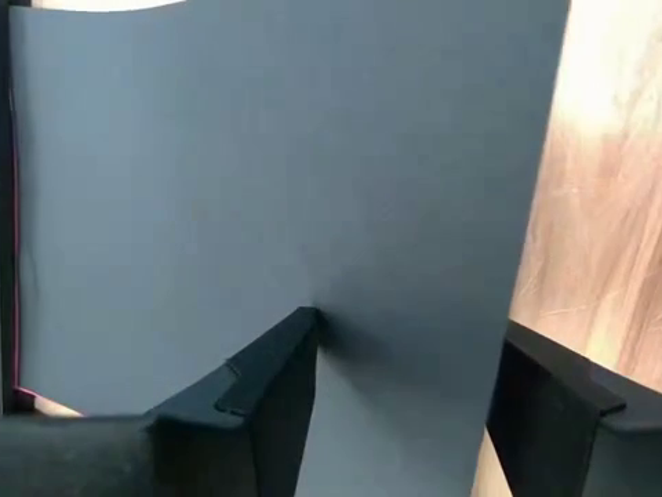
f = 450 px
### Judging by depth only, is the surface at (x=406, y=387) nearer to the viewer than the surface at (x=24, y=276)? (Y/N)
Y

### For this image, determine the depth of the surface at (x=397, y=185). No need to be exact.
Depth: 10 cm.

### Estimate depth: the surface at (x=573, y=383). No need to be exact.
Depth: 6 cm.

